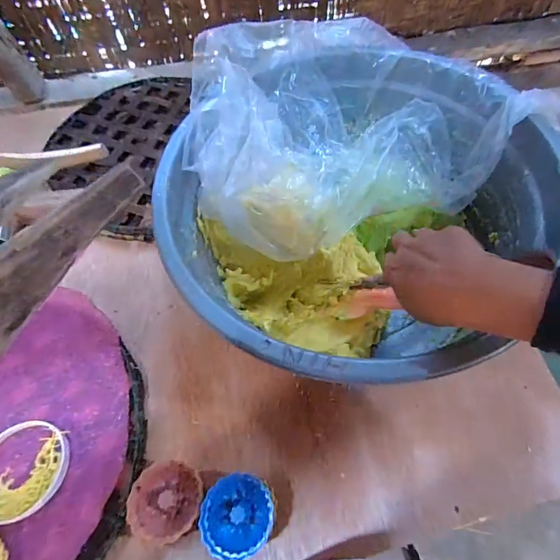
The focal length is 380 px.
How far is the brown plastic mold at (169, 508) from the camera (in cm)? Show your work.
Edge pixels: (165, 461), (165, 545)
Real size ≈ 7.9 cm
Apparent size = 545 − 461 = 84 px
Distance from the camera = focal length × real size ÷ apparent size = 380 × 7.9 ÷ 84 = 35.7 cm
